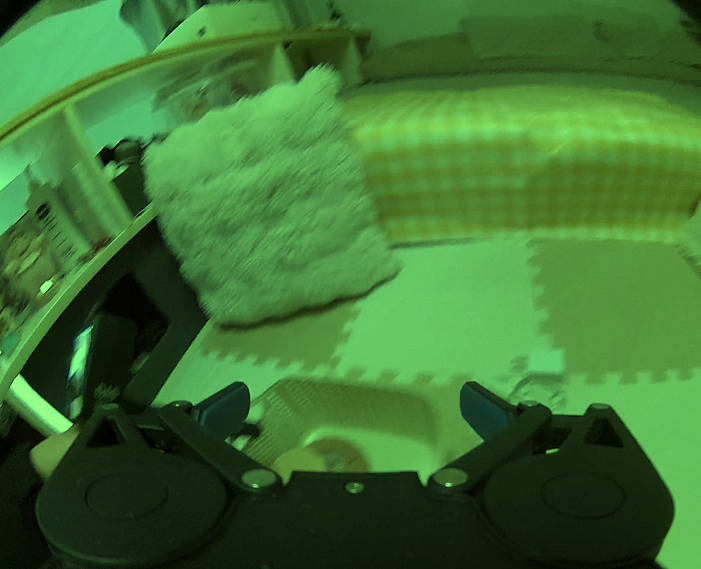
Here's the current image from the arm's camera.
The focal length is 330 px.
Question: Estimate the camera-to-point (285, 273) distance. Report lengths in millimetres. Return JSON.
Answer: {"answer_mm": 487}

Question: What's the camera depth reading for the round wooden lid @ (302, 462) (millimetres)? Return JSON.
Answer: {"answer_mm": 305}

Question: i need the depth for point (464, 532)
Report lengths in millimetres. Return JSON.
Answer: {"answer_mm": 41}

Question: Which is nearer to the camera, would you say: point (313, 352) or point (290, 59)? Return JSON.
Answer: {"answer": "point (313, 352)"}

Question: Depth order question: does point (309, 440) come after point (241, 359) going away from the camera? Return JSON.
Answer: {"answer": false}

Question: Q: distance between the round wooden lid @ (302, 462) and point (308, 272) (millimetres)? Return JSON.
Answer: {"answer_mm": 280}

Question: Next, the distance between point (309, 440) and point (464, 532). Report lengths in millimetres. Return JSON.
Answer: {"answer_mm": 361}

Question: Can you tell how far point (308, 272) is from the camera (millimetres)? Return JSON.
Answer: {"answer_mm": 489}

